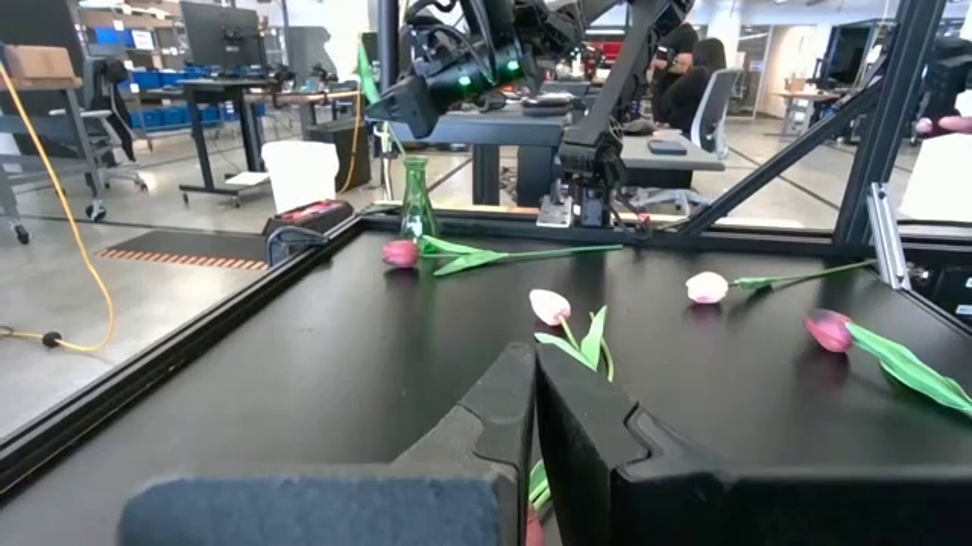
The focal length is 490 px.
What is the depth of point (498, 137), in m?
1.06
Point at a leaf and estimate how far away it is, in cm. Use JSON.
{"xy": [908, 370], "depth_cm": 39.0}
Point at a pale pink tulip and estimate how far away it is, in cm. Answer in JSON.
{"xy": [552, 305], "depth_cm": 50.2}
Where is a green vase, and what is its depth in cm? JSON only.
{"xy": [419, 225], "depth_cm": 68.0}
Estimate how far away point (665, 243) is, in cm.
71.3
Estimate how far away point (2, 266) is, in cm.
273.8
